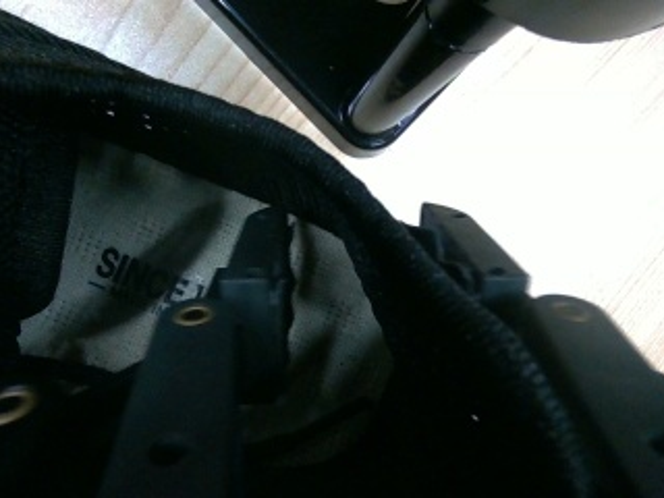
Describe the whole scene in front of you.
My black gripper's two fingers are around the edge of a black fabric item, which looks like a shoe, with a pale printed lining inside. It is on a light wood-grain surface that is brightly lit on the right. Behind it is a glossy black base with a shiny curved post rising from it.

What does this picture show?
It shows a close-up of a robot gripper with its fingers on either side of the rim of a black fabric item that looks like a shoe, on a light wooden surface.

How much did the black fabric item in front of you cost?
I can't tell its price from a photo.

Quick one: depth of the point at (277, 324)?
Approximately 8 cm.

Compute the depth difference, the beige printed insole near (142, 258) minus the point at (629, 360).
Approximately 7 cm.

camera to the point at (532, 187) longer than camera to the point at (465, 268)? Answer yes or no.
Yes.

